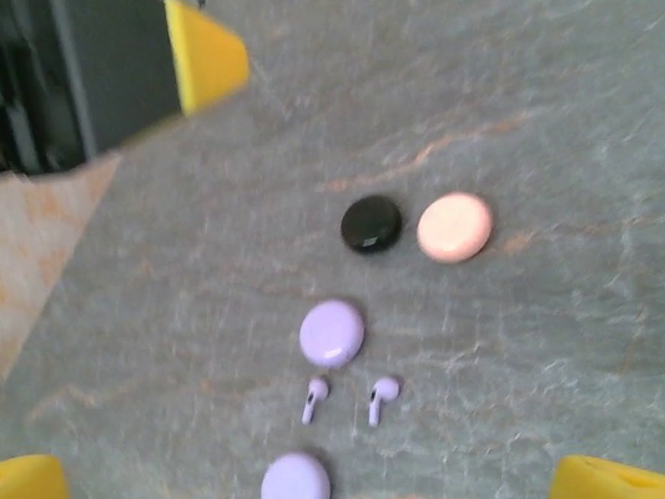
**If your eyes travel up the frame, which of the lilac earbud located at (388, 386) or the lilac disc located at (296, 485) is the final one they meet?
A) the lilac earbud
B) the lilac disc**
A)

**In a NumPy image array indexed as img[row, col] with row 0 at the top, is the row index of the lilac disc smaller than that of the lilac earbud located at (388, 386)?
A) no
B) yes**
A)

